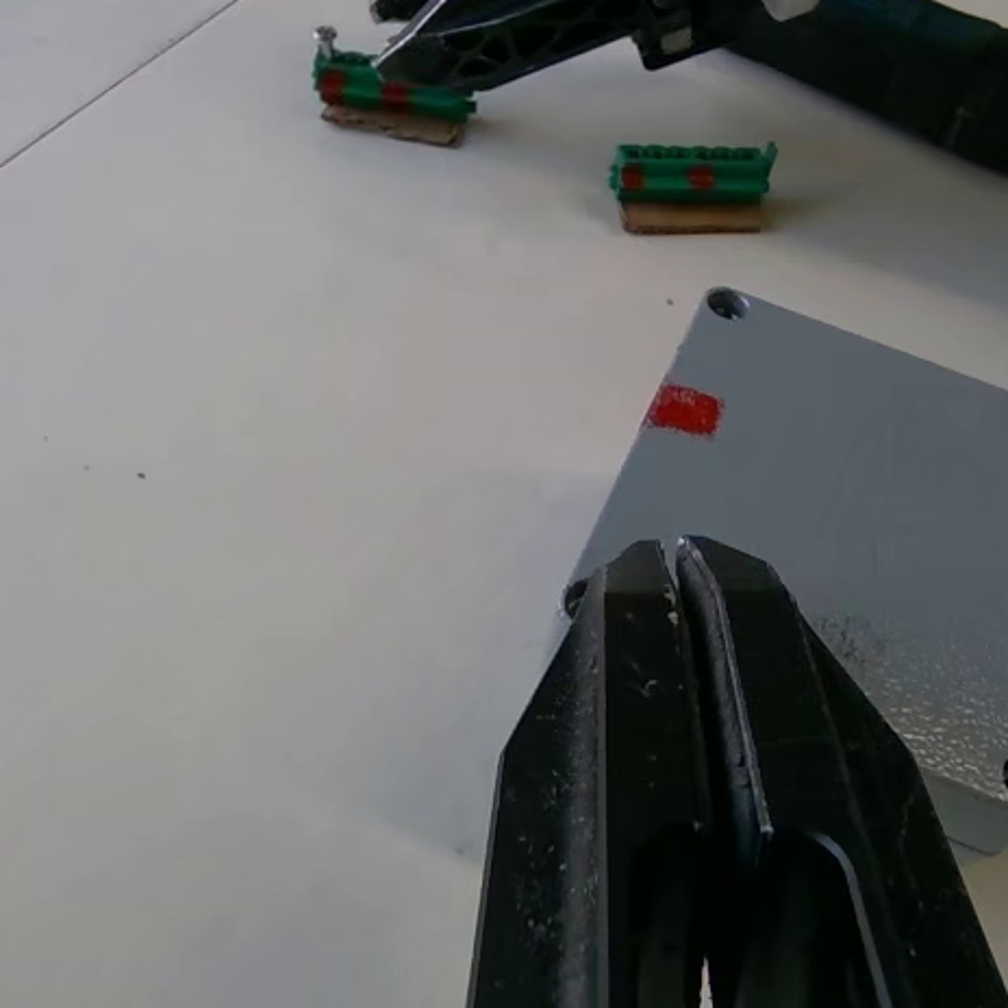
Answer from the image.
The nearer to the camera, of the grey box near <906, 494> and the green connector strip near <646, 170>, is the grey box.
The width of the green connector strip near <646, 170> is 1.5 centimeters.
At its longest, the green connector strip near <646, 170> measures roughly 4.6 centimeters.
